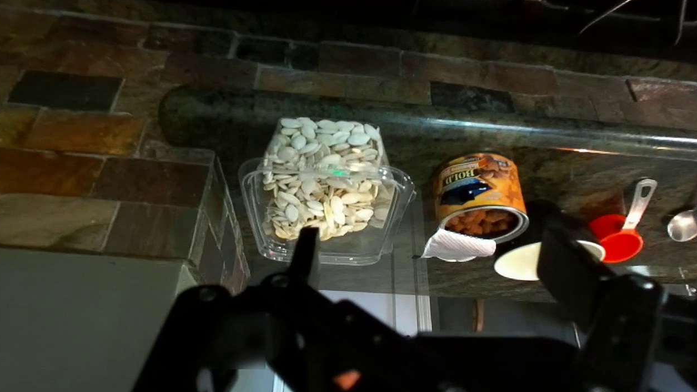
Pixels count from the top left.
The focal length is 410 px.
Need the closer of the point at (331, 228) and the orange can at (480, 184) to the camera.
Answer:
the orange can at (480, 184)
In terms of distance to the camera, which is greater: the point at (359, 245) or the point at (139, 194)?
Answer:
the point at (359, 245)
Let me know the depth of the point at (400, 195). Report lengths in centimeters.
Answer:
36.0 cm
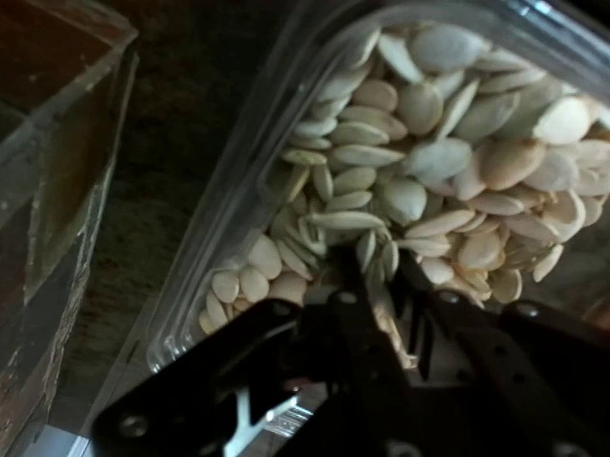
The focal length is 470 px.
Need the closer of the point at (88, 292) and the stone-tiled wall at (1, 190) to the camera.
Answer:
the stone-tiled wall at (1, 190)
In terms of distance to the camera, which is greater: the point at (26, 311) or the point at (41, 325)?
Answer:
the point at (41, 325)
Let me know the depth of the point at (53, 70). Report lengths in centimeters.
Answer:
13.2 cm
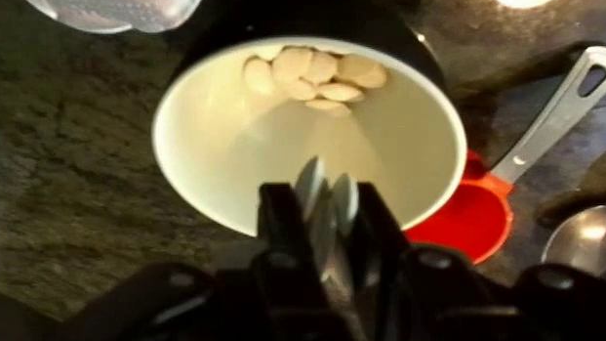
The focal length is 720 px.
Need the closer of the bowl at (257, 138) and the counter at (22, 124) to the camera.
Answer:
the bowl
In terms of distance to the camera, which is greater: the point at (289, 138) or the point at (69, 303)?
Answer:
the point at (69, 303)
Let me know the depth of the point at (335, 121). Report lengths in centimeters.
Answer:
31.7 cm
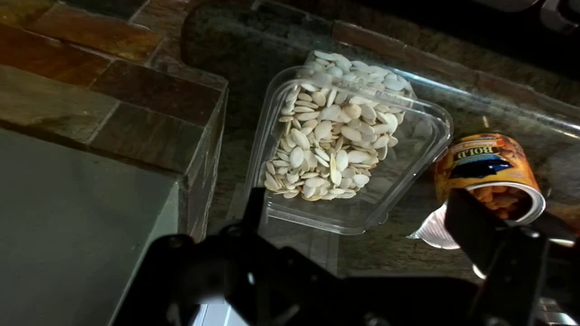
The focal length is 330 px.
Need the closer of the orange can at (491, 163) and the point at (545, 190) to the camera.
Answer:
the orange can at (491, 163)
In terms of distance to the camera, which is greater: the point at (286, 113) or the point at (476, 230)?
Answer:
the point at (286, 113)
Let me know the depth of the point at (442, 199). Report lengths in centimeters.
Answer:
31.9 cm
